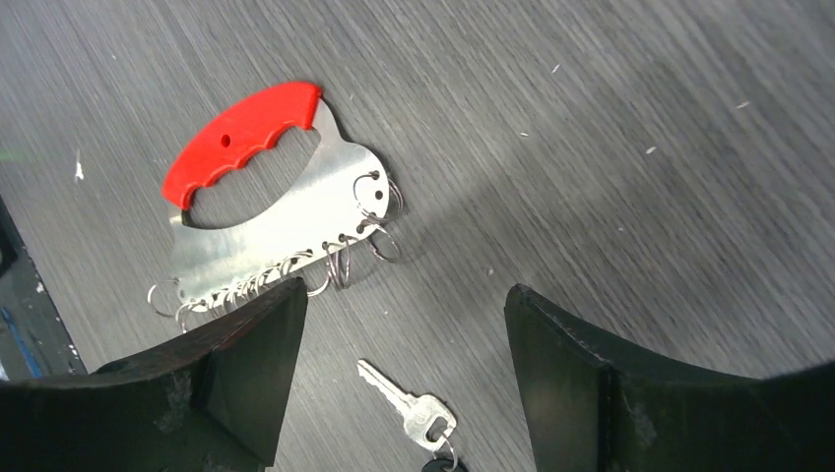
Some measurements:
> Relative to my fingertips, how far to the side is the silver key?
I'd say 0.3 inches right.
> Compute the depth of the silver key in camera coordinates.
Roughly 7.5 inches.
